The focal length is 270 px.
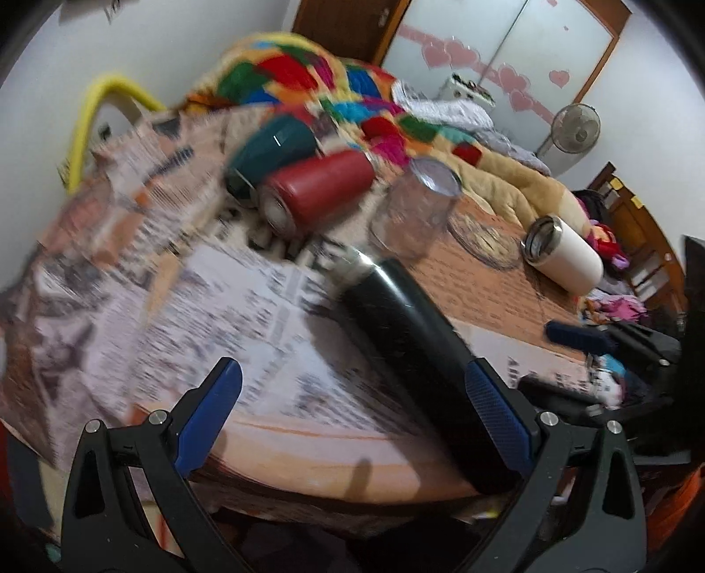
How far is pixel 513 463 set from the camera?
0.201 feet

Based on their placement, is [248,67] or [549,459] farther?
[248,67]

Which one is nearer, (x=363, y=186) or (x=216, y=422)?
(x=216, y=422)

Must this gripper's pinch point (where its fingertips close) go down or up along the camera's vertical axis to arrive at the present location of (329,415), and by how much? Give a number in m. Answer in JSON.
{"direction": "down", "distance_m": 0.060}

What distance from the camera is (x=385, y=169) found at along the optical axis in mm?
498

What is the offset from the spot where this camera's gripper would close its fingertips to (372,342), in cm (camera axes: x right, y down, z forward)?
(1.3, 0.4, 4.7)

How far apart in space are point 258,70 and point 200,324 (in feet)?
2.071

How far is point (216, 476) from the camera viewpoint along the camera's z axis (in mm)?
142

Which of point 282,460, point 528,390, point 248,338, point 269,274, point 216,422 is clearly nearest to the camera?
point 216,422

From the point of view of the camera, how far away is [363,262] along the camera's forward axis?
0.600 feet

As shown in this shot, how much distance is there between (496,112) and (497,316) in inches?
84.81

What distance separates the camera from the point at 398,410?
7.67 inches

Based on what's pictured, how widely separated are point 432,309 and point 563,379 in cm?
26.6

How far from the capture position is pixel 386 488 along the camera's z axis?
15.7 centimetres

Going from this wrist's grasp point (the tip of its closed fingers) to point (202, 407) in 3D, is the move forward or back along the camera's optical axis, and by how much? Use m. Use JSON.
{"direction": "back", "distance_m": 0.056}

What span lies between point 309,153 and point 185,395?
240mm

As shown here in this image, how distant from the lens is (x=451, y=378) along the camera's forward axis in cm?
15.7

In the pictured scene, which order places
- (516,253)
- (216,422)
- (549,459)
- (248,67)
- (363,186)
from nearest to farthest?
(549,459), (216,422), (363,186), (516,253), (248,67)

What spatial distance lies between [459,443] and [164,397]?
0.695 ft

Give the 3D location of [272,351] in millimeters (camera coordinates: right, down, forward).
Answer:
(-60, 51, 193)

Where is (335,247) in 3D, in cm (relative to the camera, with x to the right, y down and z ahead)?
(-1.7, -3.5, 26.0)

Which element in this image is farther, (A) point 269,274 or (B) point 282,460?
(A) point 269,274

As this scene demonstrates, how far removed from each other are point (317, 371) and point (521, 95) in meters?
2.377

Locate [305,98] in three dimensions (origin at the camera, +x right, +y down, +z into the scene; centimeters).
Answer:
(-10.9, -42.5, 50.9)

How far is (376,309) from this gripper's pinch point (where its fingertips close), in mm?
49

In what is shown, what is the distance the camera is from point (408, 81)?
5.270 feet

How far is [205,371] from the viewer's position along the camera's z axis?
168 mm
